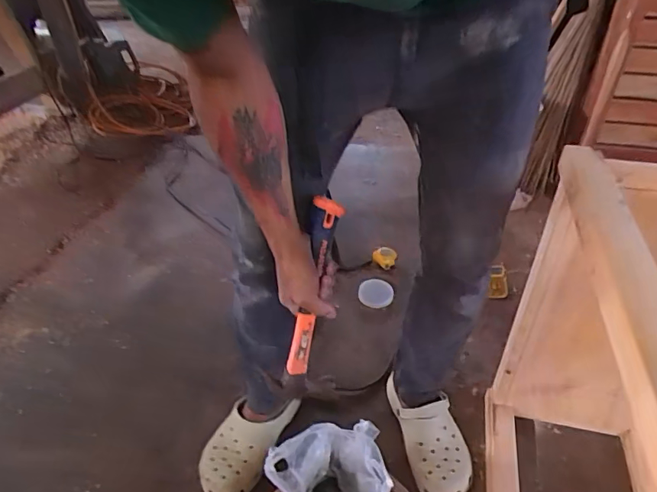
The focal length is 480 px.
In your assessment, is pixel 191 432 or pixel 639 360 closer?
pixel 639 360

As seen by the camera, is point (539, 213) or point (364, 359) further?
point (539, 213)

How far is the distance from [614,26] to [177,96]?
5.375 feet

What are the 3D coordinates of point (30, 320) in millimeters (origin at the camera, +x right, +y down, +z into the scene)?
(-698, 175, 1120)

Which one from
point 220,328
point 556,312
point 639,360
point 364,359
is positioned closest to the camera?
point 639,360

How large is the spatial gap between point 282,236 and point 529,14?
379mm

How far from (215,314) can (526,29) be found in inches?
40.25

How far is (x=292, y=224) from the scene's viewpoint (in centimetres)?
60.9

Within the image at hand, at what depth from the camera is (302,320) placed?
687mm

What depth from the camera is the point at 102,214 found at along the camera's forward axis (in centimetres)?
149.9

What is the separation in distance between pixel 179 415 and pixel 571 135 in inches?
52.60

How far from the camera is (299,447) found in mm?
761

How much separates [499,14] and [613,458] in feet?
2.705

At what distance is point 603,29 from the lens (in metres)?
1.350

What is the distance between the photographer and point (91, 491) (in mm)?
832

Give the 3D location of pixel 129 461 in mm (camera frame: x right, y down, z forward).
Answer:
(-379, 411, 909)

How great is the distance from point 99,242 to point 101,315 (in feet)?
0.972

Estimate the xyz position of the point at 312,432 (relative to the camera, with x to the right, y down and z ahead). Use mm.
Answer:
(-25, 298, 764)

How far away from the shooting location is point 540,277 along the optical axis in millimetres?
744

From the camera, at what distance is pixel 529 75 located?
55.6cm

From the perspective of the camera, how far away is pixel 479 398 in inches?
39.55

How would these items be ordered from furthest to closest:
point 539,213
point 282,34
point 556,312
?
point 539,213 → point 556,312 → point 282,34

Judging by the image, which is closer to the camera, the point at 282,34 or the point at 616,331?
the point at 616,331
